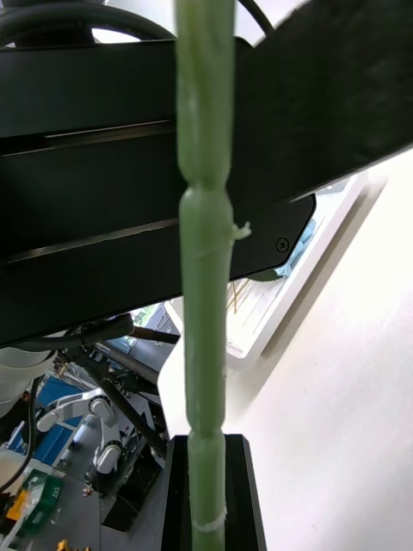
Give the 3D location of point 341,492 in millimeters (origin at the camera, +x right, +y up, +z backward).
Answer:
(126, -195, -303)

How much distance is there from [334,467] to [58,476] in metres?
4.736

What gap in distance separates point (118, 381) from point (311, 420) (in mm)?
844

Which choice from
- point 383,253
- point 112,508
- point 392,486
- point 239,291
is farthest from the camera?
point 112,508

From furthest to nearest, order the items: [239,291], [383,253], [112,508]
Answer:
[112,508] > [239,291] > [383,253]

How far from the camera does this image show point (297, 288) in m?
0.500

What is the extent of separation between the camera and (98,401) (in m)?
2.222

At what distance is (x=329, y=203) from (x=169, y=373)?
547mm

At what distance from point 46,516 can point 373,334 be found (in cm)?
474.8

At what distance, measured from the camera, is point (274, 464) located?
0.388 meters

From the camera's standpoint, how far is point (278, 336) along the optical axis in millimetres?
524

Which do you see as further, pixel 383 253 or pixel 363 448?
pixel 383 253

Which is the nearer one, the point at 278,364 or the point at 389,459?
the point at 389,459

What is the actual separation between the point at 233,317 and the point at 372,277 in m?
0.319

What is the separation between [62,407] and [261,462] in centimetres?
204.1

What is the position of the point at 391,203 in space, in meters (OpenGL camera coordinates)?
(0.260, 0.100, -0.459)

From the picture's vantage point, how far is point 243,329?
625mm

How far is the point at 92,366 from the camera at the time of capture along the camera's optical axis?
1035 millimetres

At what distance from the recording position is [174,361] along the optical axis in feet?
2.830

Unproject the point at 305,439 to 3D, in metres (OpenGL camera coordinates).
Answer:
(0.114, -0.179, -0.369)

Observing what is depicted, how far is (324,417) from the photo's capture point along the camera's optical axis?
364 mm

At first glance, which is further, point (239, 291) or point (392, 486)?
point (239, 291)

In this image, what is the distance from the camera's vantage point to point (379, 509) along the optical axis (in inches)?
10.54
